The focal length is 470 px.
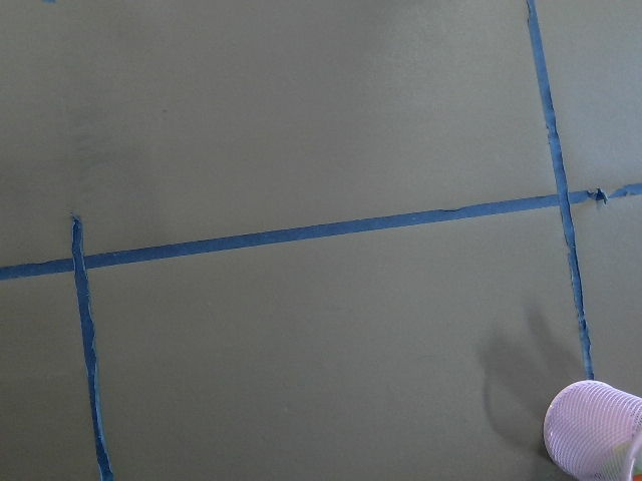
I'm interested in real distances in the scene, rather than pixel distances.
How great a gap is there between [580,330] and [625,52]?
0.253 meters

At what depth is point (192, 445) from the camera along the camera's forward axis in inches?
14.15

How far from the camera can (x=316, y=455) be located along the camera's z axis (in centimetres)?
36.9

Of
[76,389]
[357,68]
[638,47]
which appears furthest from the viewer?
[638,47]

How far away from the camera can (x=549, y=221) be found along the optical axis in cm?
40.2

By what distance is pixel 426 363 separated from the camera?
1.257 feet

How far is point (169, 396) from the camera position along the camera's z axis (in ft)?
1.179

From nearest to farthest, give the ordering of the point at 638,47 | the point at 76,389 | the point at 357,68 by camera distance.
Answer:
the point at 76,389, the point at 357,68, the point at 638,47

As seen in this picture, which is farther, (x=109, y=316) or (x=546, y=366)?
(x=546, y=366)

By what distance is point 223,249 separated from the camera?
36.9 centimetres

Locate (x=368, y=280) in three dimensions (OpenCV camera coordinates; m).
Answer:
(0.038, 0.030, 0.381)

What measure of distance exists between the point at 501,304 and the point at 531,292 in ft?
0.095

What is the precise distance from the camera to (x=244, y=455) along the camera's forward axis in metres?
0.363

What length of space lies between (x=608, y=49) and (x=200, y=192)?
0.381 m

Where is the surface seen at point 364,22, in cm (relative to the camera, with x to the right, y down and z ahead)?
(3.6, -18.5, 39.1)

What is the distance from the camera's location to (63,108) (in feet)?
1.184

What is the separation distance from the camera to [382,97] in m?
0.390

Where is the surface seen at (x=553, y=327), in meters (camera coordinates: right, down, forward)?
(0.197, 0.072, 0.397)

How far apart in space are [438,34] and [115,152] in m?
0.284

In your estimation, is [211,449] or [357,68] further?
[357,68]

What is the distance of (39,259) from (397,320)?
0.927 feet

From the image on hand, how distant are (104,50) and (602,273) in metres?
0.453

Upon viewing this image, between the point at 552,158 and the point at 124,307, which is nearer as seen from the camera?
the point at 124,307
